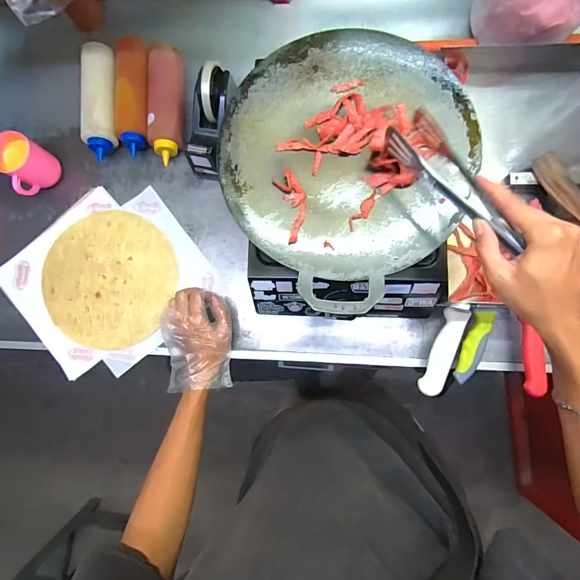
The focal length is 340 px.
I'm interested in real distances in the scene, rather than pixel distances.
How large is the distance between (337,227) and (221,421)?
1.249 m

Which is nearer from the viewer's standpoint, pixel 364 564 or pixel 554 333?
pixel 364 564

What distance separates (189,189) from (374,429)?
0.518 meters

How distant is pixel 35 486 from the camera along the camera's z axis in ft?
5.594

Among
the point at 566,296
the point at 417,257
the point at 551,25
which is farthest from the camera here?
the point at 551,25

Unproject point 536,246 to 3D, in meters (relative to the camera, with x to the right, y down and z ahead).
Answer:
(0.227, -0.040, 0.312)

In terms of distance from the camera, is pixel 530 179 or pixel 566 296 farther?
pixel 530 179

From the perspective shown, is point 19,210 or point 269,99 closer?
point 269,99

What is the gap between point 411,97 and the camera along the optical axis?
0.457m

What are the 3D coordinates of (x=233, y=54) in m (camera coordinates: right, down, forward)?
(-0.105, -0.440, 0.634)

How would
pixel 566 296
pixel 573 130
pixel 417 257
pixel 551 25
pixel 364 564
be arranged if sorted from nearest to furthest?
1. pixel 364 564
2. pixel 566 296
3. pixel 417 257
4. pixel 551 25
5. pixel 573 130

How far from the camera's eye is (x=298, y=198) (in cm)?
45.1

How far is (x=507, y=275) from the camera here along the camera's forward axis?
13.03 inches

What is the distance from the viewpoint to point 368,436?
0.480 meters

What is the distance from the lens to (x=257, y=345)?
1.924ft

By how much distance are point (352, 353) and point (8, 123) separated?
2.618 feet

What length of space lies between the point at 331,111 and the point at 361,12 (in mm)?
336

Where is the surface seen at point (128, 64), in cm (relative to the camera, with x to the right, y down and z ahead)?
(-28.9, -40.5, 60.9)

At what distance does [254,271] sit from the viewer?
48.2 cm

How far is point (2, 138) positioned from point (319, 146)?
1.798 feet

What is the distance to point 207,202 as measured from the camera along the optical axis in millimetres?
616

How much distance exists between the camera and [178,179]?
0.628m

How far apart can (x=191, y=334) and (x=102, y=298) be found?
202 millimetres
